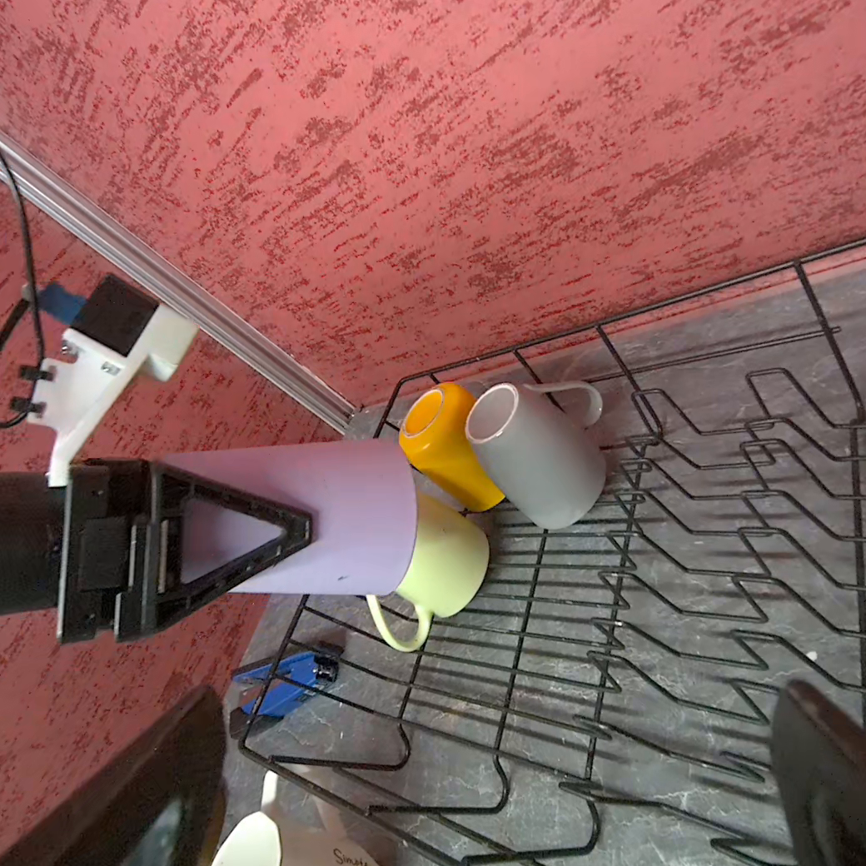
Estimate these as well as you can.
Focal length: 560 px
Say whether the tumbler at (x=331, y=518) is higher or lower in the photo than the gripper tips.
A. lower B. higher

B.

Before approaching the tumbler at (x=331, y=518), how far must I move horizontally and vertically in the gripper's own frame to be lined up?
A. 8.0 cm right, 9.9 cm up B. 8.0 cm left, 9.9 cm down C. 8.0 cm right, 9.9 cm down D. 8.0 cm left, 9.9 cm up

B.

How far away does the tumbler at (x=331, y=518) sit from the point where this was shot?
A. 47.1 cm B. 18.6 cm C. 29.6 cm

C.

